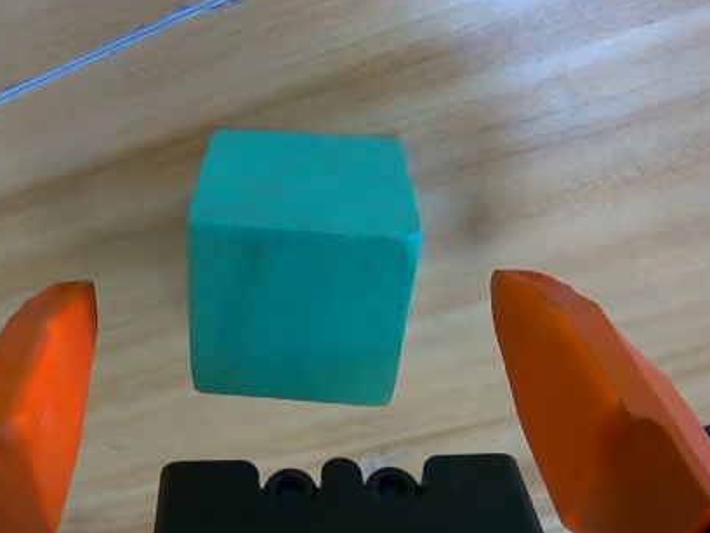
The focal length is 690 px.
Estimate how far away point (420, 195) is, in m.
0.15
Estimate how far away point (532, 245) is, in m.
0.16
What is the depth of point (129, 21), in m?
0.14
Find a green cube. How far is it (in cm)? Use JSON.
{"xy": [304, 264], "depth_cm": 11.7}
